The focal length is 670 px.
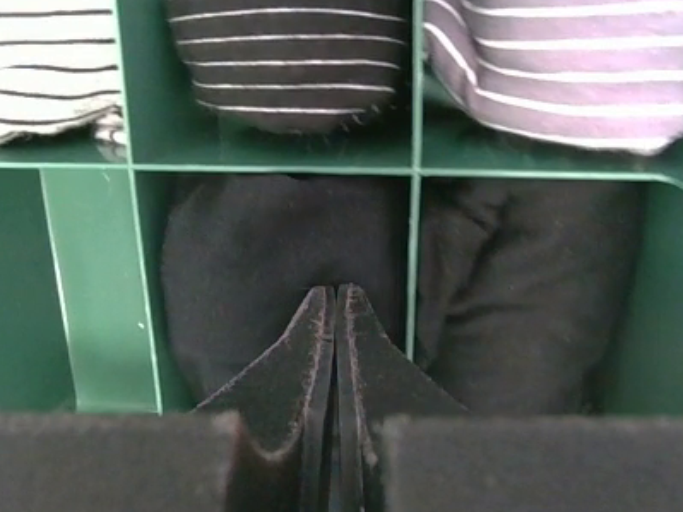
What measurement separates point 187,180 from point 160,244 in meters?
0.016

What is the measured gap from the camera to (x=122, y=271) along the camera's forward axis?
0.227 metres

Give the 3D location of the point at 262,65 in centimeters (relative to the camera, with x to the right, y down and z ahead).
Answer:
(-1.6, -3.8, 13.3)

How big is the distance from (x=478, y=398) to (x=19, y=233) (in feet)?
0.466

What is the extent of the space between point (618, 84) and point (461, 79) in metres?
0.034

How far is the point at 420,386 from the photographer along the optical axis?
9.1 cm

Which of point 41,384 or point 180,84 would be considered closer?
point 180,84

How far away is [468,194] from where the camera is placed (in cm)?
14.7

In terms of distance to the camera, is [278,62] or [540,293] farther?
[540,293]

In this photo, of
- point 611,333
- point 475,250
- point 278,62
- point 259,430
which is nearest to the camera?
point 259,430

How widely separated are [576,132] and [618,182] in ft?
0.079

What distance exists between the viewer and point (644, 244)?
6.40 inches

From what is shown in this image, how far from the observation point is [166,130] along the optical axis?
151mm

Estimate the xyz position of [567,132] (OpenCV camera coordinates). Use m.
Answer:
(0.045, -0.025, 0.132)

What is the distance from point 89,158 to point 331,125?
0.054 meters

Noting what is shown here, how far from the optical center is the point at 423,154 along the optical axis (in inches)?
5.60

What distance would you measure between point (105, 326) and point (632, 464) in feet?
0.739

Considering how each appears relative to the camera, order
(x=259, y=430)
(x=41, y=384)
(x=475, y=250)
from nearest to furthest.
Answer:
1. (x=259, y=430)
2. (x=475, y=250)
3. (x=41, y=384)

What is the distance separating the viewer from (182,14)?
0.459ft

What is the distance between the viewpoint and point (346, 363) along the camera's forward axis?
3.90 inches

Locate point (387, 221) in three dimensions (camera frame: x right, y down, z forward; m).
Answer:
(0.010, -0.008, 0.146)

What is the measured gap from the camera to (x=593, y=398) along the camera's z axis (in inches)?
7.52
